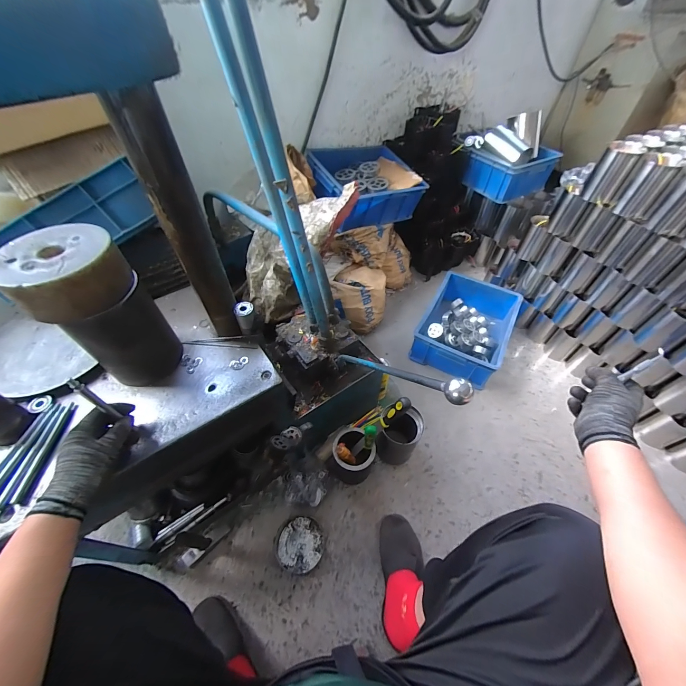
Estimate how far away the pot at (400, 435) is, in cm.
82.9
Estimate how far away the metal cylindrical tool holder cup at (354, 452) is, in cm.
85.6
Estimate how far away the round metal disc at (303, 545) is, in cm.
78.5
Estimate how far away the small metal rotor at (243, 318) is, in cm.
63.9
